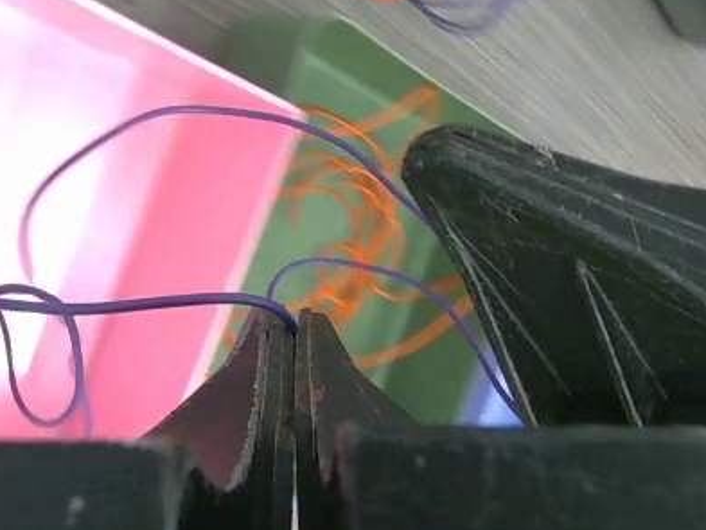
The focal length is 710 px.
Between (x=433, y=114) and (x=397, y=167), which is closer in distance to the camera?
(x=433, y=114)

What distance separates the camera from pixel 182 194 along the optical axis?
0.911ft

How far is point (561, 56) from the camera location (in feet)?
1.52

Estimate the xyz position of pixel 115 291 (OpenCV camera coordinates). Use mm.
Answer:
(-100, 11, 291)

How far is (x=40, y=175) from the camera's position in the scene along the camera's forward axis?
25.7cm

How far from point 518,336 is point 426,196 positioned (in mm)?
40

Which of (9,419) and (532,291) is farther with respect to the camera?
(9,419)

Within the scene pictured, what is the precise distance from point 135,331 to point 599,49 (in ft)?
1.24

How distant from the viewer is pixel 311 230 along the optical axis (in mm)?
358

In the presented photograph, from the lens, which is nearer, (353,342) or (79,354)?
(79,354)

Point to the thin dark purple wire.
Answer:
(144, 304)

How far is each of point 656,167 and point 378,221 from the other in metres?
0.32

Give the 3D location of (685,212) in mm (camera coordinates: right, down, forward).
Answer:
(61, -10, 132)

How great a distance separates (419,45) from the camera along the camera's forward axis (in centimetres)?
37.7

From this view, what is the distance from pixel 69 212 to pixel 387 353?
0.21 meters

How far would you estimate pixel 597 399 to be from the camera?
0.517 feet

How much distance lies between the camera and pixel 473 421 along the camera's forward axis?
38.2cm

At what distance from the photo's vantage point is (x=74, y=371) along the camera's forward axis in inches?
11.38
